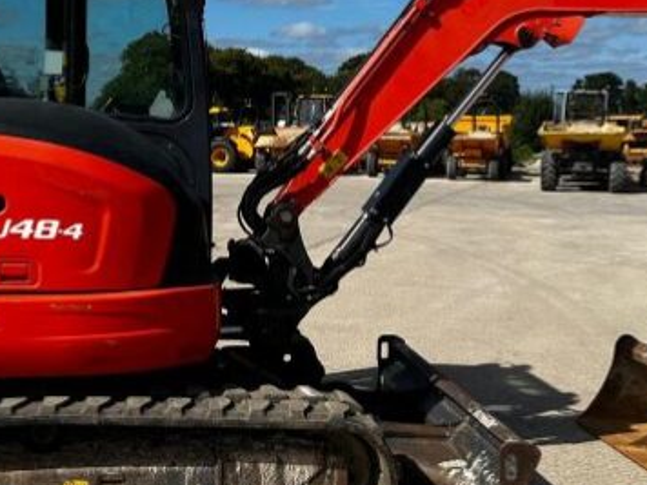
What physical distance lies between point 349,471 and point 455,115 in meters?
1.92

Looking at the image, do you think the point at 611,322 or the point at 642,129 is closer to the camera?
the point at 611,322

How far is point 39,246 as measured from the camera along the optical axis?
12.9 feet

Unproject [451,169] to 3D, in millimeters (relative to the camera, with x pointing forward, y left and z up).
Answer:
(29252, -3699, 2123)

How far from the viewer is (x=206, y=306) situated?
4.28 m

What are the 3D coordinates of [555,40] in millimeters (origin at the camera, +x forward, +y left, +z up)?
(5273, -1211, 1059)

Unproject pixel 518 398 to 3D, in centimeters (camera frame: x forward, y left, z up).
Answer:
(693, -131, -105)

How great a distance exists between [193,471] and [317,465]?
0.52m

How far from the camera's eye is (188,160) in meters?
4.45

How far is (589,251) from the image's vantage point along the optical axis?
46.7ft

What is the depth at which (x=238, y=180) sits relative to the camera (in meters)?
27.8

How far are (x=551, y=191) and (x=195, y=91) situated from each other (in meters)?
22.2

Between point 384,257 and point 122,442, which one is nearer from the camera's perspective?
point 122,442

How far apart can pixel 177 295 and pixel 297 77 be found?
2886 inches

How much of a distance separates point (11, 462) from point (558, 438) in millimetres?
3317

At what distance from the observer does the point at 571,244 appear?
14978mm

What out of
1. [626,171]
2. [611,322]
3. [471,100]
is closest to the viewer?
[471,100]

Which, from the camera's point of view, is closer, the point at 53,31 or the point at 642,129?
the point at 53,31

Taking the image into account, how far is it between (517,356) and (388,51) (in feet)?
12.2

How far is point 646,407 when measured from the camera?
20.4 feet

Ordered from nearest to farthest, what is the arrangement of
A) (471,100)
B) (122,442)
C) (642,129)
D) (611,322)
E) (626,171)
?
(122,442) → (471,100) → (611,322) → (626,171) → (642,129)

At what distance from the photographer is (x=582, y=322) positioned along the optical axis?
949 cm

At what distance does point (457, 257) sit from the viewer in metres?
13.4
